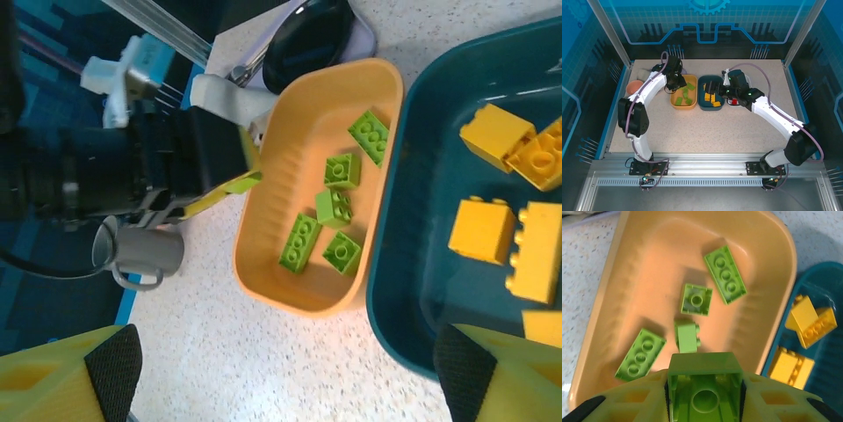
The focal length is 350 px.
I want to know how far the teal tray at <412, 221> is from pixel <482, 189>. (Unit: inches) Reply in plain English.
It comes to 2.4 inches.
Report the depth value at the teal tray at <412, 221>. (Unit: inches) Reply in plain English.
It's roughly 11.4 inches from the lens.
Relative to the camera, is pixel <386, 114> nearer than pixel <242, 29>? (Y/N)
Y.
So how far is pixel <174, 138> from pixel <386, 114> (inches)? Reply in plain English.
Best guess: 9.3 inches.
